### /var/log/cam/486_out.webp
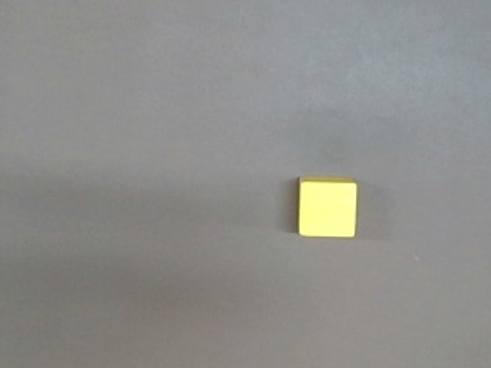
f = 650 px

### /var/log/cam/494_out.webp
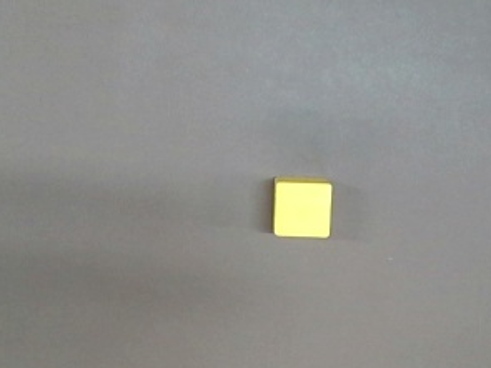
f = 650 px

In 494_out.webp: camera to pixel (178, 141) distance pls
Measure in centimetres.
About 61.7 cm.
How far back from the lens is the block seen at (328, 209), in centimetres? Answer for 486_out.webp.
About 57.6 cm.
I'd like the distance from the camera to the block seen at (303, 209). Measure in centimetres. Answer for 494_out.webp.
About 58.0 cm.
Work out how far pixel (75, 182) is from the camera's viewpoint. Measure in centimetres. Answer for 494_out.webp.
About 62.2 cm.
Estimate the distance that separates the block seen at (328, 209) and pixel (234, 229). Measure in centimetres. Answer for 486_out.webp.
About 10.2 cm.
